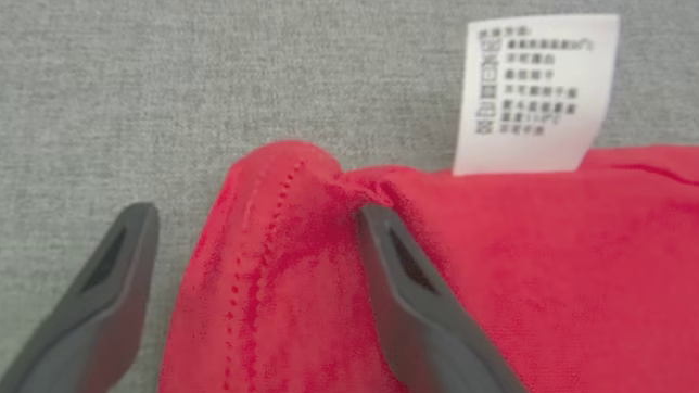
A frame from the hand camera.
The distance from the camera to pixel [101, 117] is 12.3 cm.
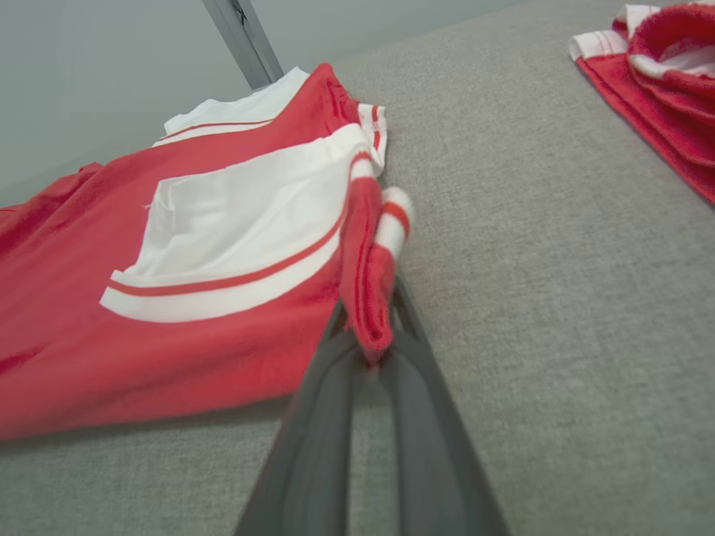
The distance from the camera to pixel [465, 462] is 5.5 cm.
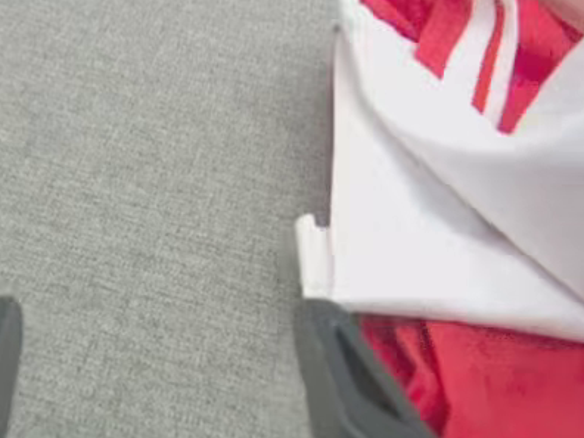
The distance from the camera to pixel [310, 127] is 23.7 cm.
